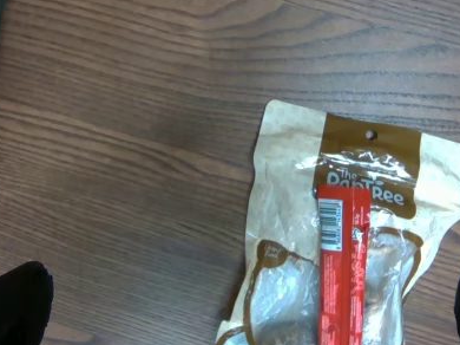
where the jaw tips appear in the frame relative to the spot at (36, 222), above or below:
below
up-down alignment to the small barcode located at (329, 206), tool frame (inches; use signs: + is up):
-2.8
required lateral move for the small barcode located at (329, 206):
right
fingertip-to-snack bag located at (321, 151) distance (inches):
7.0
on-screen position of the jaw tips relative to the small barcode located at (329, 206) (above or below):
below
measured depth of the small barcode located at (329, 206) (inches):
9.9
